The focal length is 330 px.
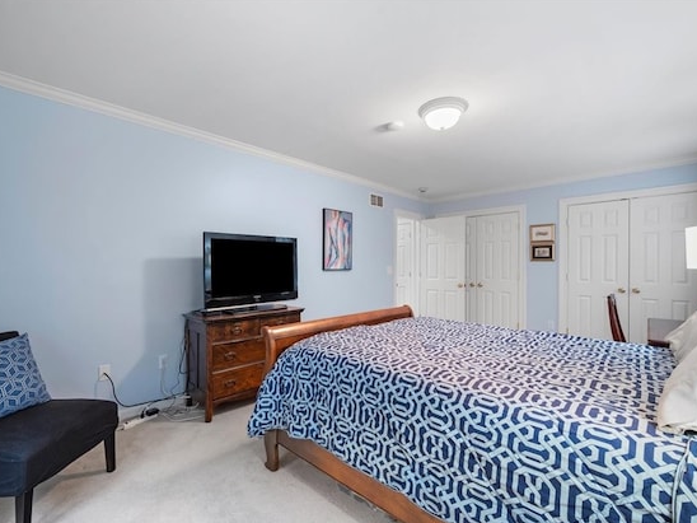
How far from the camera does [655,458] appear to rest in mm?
891

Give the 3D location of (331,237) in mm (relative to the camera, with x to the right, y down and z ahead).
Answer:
(-221, -292, 4033)

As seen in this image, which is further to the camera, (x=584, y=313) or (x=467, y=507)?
(x=584, y=313)

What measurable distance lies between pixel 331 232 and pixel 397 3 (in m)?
2.68

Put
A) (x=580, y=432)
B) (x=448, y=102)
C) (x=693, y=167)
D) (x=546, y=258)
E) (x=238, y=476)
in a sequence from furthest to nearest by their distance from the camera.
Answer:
(x=546, y=258)
(x=693, y=167)
(x=448, y=102)
(x=238, y=476)
(x=580, y=432)

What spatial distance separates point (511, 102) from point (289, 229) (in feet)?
7.47

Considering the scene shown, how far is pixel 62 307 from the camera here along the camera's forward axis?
217 centimetres

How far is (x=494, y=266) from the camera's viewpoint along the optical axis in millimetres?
5131

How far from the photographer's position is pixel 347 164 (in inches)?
151

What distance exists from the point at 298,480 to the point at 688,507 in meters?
1.58

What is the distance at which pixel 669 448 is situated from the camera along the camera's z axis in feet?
2.96

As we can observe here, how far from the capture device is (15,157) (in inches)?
79.0

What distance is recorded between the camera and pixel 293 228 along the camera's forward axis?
364 centimetres

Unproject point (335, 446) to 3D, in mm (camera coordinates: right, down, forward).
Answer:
(-67, 862, 1543)

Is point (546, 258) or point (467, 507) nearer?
point (467, 507)

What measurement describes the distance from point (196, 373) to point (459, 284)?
149 inches

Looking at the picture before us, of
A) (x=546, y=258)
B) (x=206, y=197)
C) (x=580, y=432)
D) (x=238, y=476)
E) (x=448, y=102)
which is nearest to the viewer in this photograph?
(x=580, y=432)

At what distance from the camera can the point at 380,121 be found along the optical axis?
2.73 m

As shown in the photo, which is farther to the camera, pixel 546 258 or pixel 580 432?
pixel 546 258

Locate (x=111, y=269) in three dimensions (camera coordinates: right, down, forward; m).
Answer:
(-1.78, 0.06, 2.38)

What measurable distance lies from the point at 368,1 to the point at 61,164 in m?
2.23

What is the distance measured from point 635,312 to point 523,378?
3.82 metres

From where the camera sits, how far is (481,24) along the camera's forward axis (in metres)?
1.66
